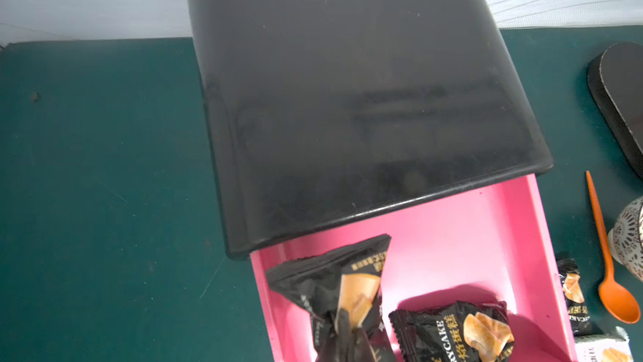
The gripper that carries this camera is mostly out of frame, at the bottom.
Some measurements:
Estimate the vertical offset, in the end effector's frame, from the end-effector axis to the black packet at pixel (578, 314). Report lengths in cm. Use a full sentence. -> The gripper's vertical error to the black packet at pixel (578, 314), expressed in its own frame, is 14.7 centimetres down.
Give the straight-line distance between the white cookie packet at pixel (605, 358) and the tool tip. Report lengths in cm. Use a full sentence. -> The gap between the jaw tips and the white cookie packet at pixel (605, 358) is about 35.6 centimetres.
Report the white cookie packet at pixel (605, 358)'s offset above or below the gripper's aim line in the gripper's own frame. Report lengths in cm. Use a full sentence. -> The up/down offset of the white cookie packet at pixel (605, 358) from the tool axis, in the gripper's frame, is 18.1 centimetres down.
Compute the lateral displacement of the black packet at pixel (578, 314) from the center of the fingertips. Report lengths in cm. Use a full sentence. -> Compared with the fingertips, the black packet at pixel (578, 314) sits off to the side by 26.4 centimetres right.
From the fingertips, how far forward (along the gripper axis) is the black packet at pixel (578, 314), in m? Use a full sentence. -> Only counting the approach direction, the black packet at pixel (578, 314) is forward of the fingertip plane by 0.136 metres.
